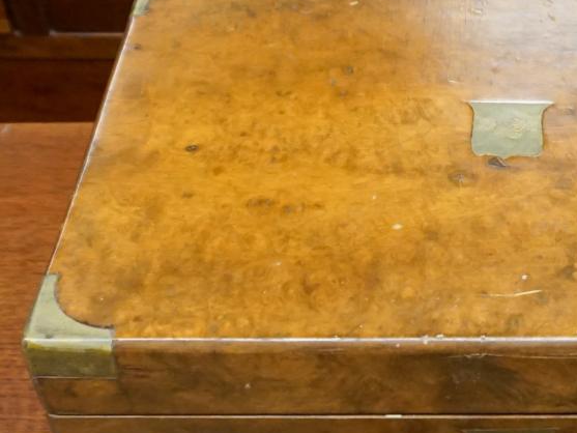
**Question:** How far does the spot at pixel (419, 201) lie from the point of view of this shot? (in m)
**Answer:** 0.86 m.

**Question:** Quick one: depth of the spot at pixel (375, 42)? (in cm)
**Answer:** 95 cm.

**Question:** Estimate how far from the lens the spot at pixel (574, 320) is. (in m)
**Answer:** 0.81 m.

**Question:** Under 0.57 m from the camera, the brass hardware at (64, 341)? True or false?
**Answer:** False.

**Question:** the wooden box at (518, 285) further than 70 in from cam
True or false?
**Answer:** False.

